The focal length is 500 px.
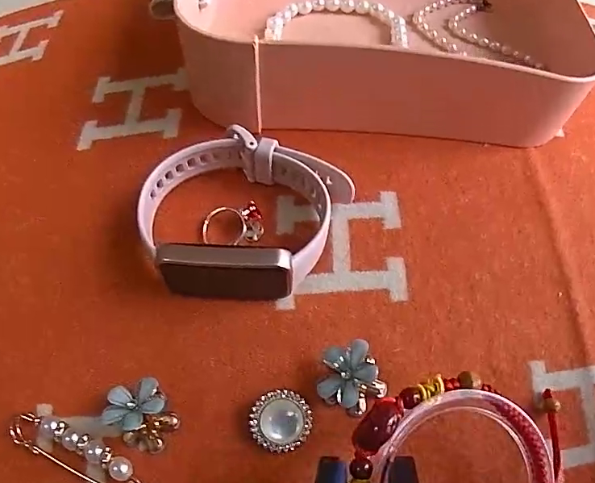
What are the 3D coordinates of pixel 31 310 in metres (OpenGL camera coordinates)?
(-0.099, -0.020, -0.163)

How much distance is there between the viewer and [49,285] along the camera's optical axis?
0.551 ft

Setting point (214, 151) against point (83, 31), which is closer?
point (214, 151)

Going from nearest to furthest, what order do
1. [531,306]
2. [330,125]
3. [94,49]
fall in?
[531,306] → [330,125] → [94,49]

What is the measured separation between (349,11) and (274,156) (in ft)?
0.381

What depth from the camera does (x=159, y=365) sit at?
155mm

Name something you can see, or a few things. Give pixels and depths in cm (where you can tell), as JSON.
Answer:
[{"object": "table", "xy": [463, 249], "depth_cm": 17.6}, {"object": "pink box", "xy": [382, 72], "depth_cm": 17.0}, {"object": "red cord bracelet", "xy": [463, 467]}]

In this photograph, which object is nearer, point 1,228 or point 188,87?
point 1,228

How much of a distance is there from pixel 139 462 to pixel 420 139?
16.3 cm

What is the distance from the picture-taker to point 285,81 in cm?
17.6

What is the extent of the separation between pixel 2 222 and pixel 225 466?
135 mm

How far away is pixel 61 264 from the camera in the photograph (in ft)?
0.563

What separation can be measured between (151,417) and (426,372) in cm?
9.0

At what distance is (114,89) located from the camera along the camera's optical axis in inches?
8.37

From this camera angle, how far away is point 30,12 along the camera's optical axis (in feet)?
0.825

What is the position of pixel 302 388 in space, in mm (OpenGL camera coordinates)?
(1, -46, -152)

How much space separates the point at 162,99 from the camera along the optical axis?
20.9cm

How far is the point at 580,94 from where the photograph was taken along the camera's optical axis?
0.172 m
